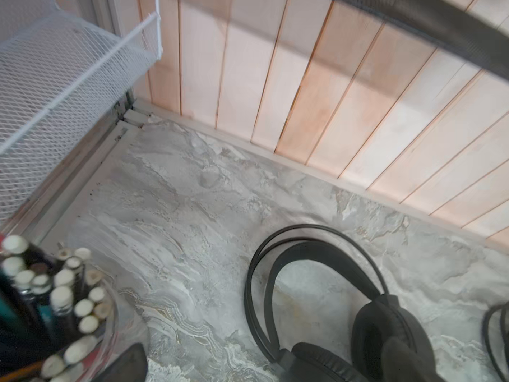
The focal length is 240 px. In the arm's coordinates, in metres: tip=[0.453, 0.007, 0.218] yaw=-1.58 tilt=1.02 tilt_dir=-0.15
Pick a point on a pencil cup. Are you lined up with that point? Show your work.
Pencil cup: pixel (20, 330)
Going straight down, the gripper lands at: (218, 365)
Offset right in the image ≈ -0.124 m
Offset up in the image ≈ 0.014 m
Image right, in the arm's axes = (cos(yaw), sin(yaw)) = (cos(-1.58), sin(-1.58)) = (-0.009, -1.000)
Image up, in the arm's axes = (-sin(yaw), cos(yaw)) = (1.000, -0.009)
Move = offset right · image right + offset up · image up = -0.124 · (-0.009, -1.000) + 0.014 · (1.000, -0.009) = (0.015, 0.124) m
Goal = tip + move = (0.453, 0.007) + (0.015, 0.124) = (0.468, 0.131) m
Length of the move = √(0.015² + 0.124²) = 0.125 m
Lined up (within 0.02 m)? 0.125 ≥ 0.02, so no
